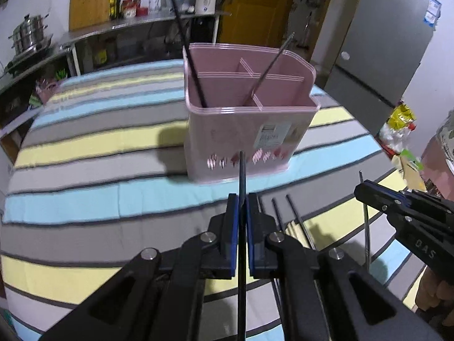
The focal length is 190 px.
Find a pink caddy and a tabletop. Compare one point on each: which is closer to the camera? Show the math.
Pink caddy: pixel (250, 121), depth ≈ 18.3 cm
Tabletop: pixel (87, 153), depth ≈ 22.1 cm
Compare the depths: 18.3 < 22.1
Closer: pink caddy
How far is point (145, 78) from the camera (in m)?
0.397
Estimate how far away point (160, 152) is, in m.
0.254
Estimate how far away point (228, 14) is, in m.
1.173
